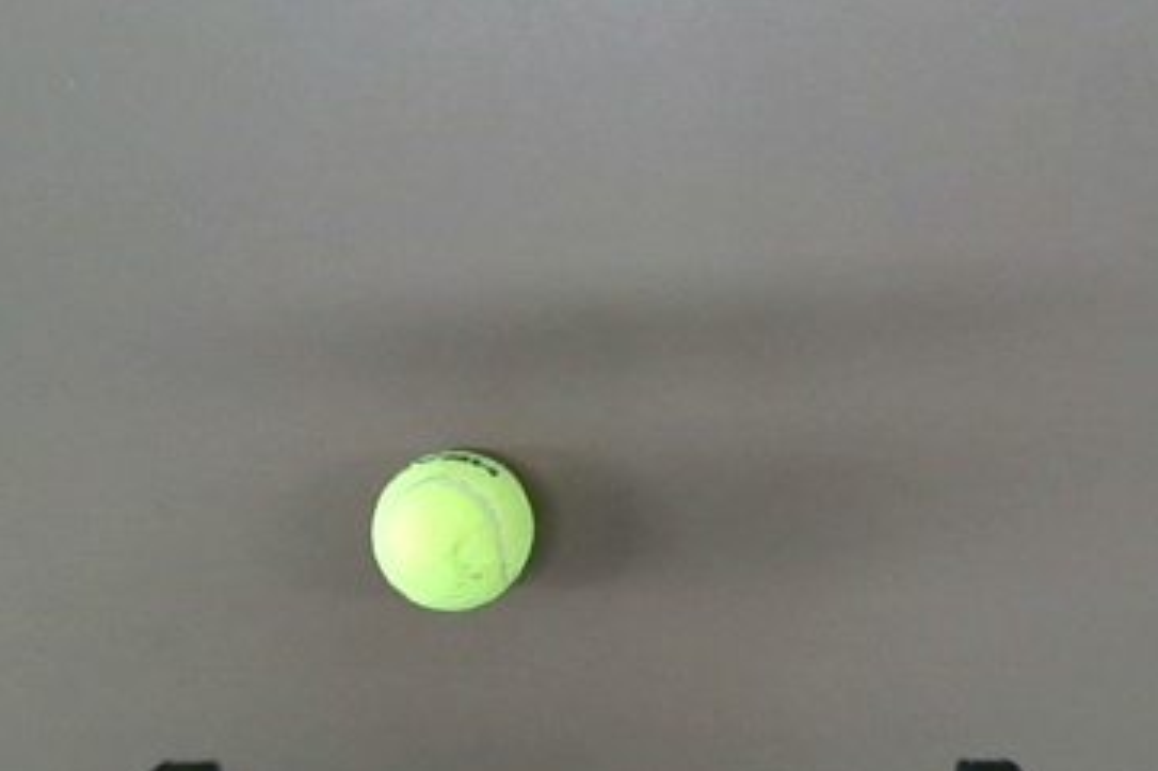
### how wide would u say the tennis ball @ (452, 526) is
About 6.4cm

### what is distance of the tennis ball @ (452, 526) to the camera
About 48.2cm

